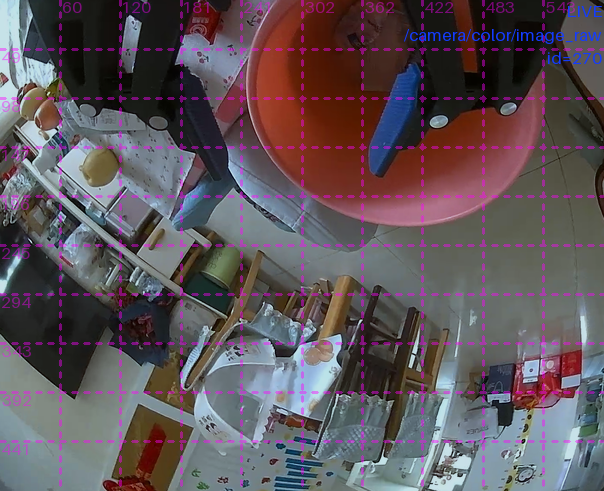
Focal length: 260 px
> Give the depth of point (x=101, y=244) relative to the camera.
about 46 in
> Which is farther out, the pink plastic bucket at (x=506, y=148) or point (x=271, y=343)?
point (x=271, y=343)
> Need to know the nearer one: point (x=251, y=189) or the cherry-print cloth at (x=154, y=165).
point (x=251, y=189)
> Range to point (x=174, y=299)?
about 56 in
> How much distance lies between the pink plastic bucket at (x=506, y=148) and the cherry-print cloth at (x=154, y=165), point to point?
about 19 in
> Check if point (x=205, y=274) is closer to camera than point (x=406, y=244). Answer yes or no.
no
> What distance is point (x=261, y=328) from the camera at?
about 53 in
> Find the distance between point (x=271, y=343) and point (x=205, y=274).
about 22 in
